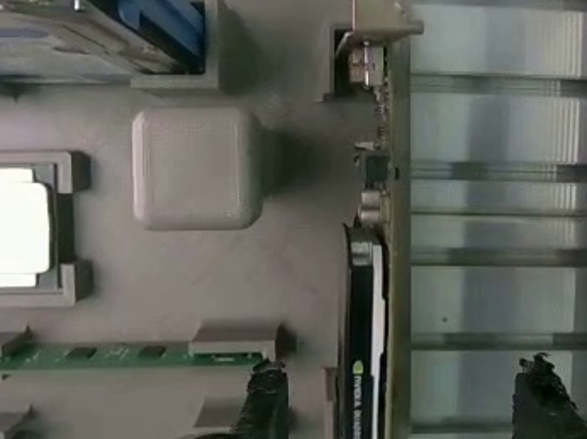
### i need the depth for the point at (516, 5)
11.4 inches.

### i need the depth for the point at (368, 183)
9.0 inches.

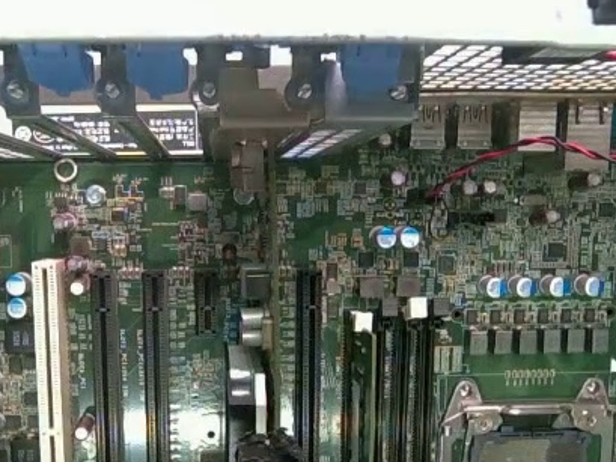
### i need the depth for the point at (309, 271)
9.2 inches.

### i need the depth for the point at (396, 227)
9.6 inches.

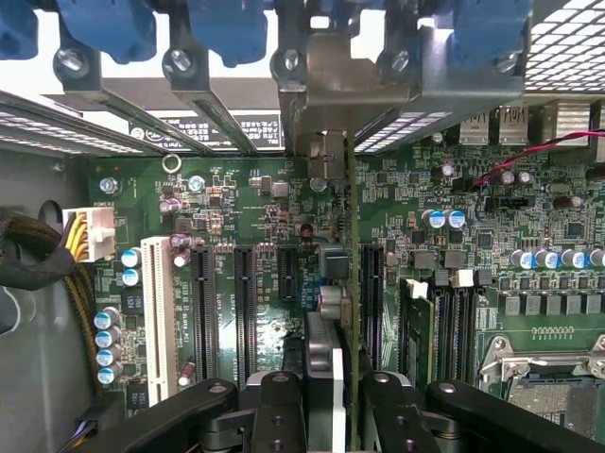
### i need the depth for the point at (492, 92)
2.8 inches.

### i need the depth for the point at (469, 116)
3.5 inches.

